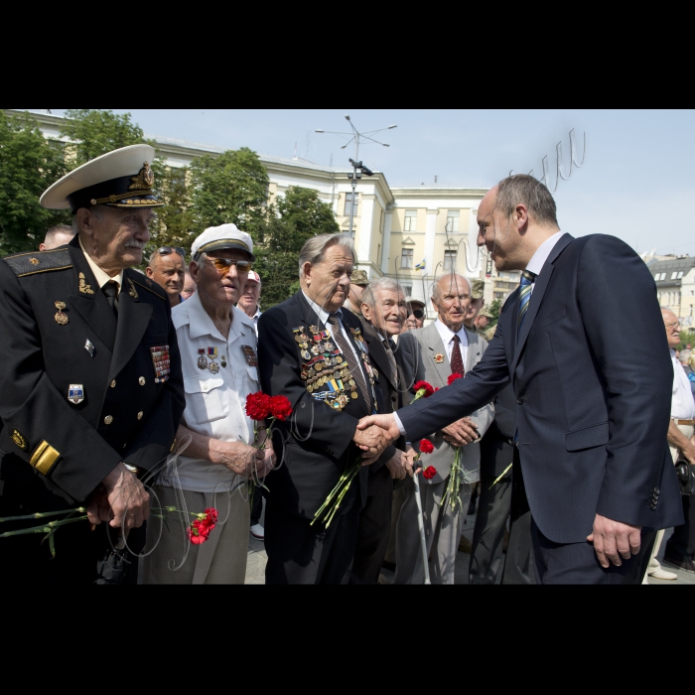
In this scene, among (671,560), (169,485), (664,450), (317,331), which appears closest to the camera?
(664,450)

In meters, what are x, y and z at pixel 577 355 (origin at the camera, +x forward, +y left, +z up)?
(2.22, -0.94, -0.03)

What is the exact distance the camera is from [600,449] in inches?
84.5

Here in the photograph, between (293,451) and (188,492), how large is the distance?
62cm

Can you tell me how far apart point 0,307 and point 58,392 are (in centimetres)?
41

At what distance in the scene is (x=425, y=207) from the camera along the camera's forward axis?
529cm

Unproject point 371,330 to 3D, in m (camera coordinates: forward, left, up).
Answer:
(4.04, -0.18, 0.13)

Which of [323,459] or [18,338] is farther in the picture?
[323,459]

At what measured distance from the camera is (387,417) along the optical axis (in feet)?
10.8

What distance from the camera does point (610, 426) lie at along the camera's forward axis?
2094 millimetres

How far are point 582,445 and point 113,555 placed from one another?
2061 mm

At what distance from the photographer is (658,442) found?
200cm

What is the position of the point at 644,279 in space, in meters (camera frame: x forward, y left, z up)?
(2.11, -1.16, 0.26)

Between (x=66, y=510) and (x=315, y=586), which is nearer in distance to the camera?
(x=66, y=510)

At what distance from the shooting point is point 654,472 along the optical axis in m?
2.00

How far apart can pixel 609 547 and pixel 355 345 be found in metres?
1.89

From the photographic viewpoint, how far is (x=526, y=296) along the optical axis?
8.46ft

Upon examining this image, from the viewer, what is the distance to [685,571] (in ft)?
18.8

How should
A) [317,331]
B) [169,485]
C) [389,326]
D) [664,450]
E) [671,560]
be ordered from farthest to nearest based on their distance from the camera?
[671,560] → [389,326] → [317,331] → [169,485] → [664,450]

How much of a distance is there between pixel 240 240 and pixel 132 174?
70 cm

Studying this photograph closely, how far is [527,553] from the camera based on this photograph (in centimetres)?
455

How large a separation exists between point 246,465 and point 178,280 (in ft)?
9.95

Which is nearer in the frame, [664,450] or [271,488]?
[664,450]
